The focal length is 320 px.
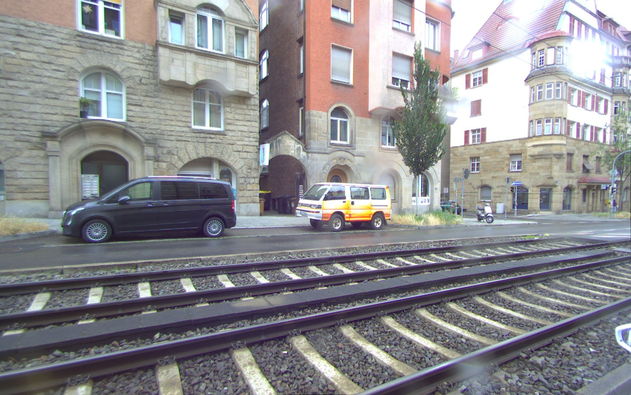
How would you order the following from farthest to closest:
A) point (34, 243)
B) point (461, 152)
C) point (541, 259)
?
point (461, 152) > point (34, 243) > point (541, 259)

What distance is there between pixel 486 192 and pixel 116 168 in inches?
1451

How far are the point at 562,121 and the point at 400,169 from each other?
71.9ft

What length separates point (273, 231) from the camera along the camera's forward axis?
11737mm

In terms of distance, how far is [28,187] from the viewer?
11818mm

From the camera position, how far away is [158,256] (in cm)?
976

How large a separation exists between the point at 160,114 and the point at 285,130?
590 cm

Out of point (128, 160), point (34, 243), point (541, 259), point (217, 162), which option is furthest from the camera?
point (217, 162)

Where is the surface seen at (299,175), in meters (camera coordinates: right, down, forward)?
(-1.03, -1.32, 17.98)

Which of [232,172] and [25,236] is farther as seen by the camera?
[232,172]

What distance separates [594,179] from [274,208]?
35978 millimetres

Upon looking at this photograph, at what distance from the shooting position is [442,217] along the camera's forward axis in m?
16.9

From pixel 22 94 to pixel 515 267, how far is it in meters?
16.5

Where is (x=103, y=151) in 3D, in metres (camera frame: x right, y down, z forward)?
(-8.91, -1.93, 13.41)

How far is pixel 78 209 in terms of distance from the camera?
886 cm

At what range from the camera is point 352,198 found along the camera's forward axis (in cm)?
1368

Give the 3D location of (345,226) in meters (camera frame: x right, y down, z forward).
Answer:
(1.20, 1.12, 14.00)

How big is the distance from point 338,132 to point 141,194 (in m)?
12.2

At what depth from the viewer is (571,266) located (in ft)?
24.2

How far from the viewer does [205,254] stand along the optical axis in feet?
34.1

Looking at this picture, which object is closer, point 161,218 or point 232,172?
point 161,218

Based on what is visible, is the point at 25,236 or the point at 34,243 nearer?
the point at 34,243

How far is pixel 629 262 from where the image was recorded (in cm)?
843
